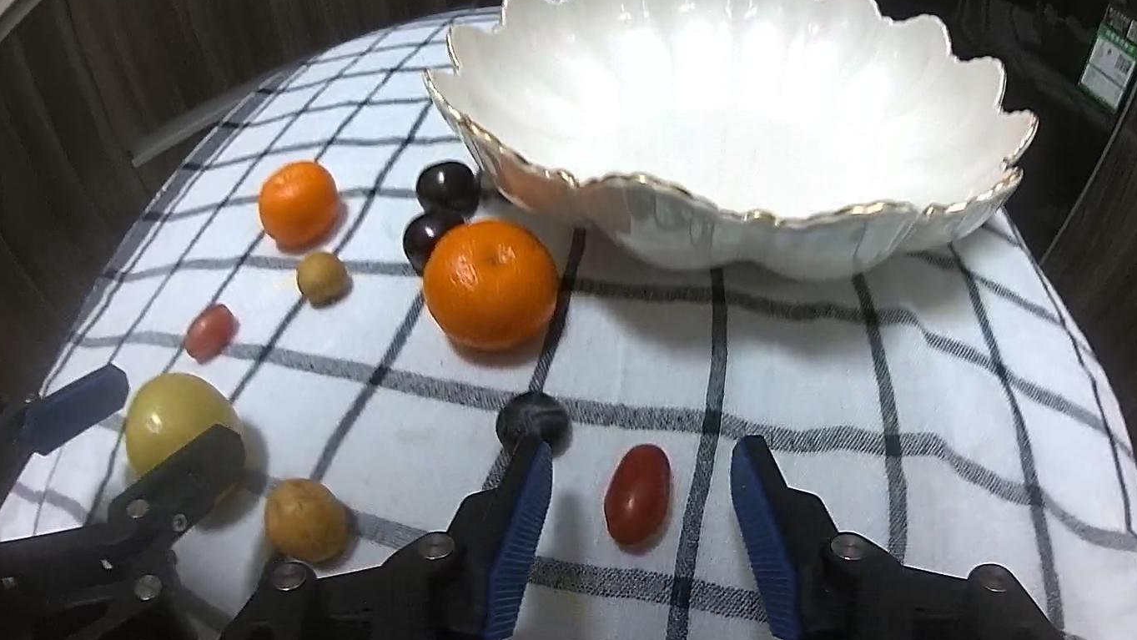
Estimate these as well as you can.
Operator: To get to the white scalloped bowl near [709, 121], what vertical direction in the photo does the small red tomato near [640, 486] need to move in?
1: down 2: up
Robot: 2
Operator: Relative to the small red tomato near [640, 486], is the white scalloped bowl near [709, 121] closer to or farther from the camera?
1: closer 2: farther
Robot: 2
